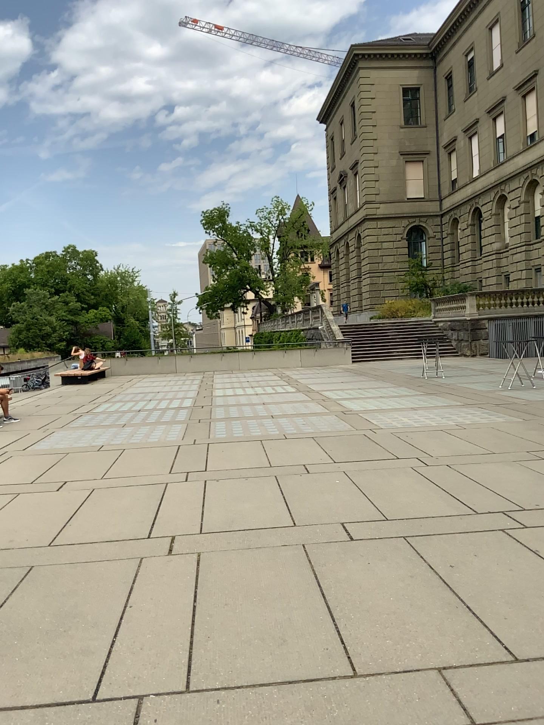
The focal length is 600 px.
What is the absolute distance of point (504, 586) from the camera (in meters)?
3.48

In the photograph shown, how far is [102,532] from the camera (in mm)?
4656

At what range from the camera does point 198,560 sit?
403 cm

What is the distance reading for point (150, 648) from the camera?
116 inches

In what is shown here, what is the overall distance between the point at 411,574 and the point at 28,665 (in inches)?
85.6

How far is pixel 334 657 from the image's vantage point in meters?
2.81

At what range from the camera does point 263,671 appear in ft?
8.94

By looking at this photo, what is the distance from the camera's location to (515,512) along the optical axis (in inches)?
188

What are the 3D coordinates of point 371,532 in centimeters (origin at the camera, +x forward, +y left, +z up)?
(446, -72, -127)

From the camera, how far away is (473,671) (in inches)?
105

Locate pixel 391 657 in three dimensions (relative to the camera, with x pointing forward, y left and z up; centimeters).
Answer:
(279, -55, -137)

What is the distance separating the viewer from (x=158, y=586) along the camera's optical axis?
144 inches

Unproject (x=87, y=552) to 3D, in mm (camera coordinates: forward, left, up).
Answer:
(4273, 1312, -1359)

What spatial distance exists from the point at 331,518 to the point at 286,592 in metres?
1.33
